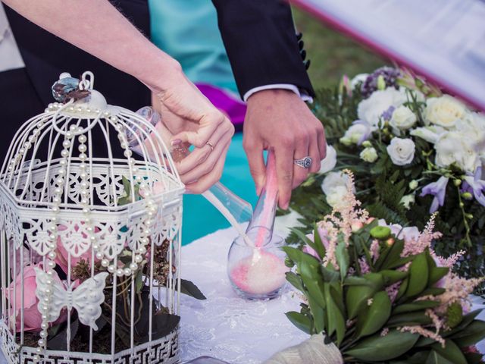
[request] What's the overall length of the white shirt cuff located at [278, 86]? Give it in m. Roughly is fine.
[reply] 0.09 metres.
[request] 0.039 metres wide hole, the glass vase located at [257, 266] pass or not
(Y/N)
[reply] N.
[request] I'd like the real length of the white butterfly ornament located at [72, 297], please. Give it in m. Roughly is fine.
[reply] 0.06 metres.
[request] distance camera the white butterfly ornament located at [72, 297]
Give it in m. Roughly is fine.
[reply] 0.89 metres.
